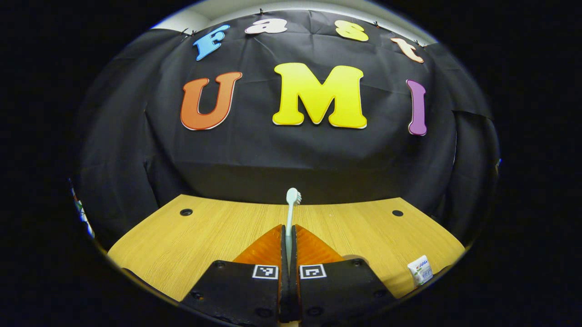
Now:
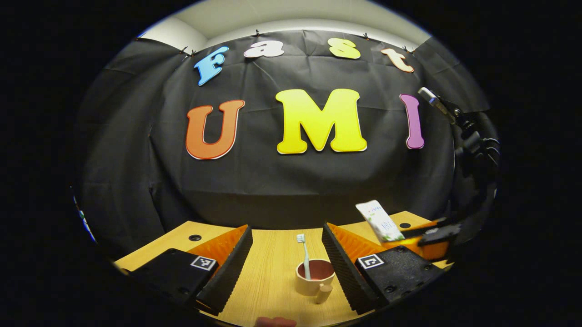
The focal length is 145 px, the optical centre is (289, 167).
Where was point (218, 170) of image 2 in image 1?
[211, 140]
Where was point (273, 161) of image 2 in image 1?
[267, 131]
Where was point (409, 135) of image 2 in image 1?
[412, 120]
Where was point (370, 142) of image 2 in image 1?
[370, 121]
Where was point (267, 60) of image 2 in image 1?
[268, 36]
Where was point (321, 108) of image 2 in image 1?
[321, 82]
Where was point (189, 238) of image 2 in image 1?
[180, 212]
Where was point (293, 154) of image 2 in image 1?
[289, 126]
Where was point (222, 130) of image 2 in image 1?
[217, 100]
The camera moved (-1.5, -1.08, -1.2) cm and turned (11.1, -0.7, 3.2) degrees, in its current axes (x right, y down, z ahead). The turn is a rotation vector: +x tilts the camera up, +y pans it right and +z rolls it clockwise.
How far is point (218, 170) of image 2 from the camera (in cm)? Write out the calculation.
Same point in image 1: (211, 140)
Lens distortion: too large to triangulate
Depth ≈ 48.6 cm
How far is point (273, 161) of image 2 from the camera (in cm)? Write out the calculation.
Same point in image 1: (267, 131)
Lens distortion: too large to triangulate
Depth ≈ 49.1 cm
